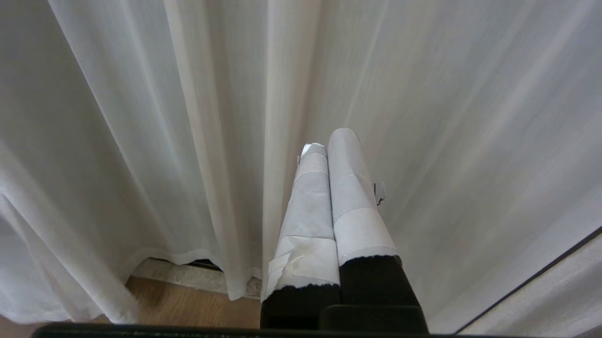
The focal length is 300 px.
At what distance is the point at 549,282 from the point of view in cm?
54.3

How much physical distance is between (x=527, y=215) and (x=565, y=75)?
0.246 meters

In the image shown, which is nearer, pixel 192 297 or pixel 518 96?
pixel 518 96

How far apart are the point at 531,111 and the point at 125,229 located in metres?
1.056

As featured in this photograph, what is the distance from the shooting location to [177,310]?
992 mm

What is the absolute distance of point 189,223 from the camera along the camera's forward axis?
94.9cm

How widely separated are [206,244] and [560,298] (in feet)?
3.071

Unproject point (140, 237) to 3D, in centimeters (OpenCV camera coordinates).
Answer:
(-53.6, 22.3, 99.1)

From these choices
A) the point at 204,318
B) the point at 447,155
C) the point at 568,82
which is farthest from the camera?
the point at 204,318

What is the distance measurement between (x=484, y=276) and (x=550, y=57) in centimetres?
45.2

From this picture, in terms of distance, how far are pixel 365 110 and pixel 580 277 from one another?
0.464m

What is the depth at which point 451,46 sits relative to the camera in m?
0.490

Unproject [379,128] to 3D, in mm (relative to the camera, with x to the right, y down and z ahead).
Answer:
(157, -86, 625)

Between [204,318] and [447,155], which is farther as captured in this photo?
[204,318]

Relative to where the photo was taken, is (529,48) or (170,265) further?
(170,265)

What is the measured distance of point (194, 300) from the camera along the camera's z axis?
1.022m

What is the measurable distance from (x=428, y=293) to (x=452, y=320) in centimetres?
8.7

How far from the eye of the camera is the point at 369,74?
54.5cm

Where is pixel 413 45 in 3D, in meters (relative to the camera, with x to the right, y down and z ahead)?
(0.182, -0.208, 0.500)

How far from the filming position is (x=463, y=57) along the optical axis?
49.5 centimetres

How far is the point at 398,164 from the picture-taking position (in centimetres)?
68.0

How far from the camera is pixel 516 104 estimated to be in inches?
19.37

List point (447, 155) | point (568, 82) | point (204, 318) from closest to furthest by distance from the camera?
point (568, 82), point (447, 155), point (204, 318)
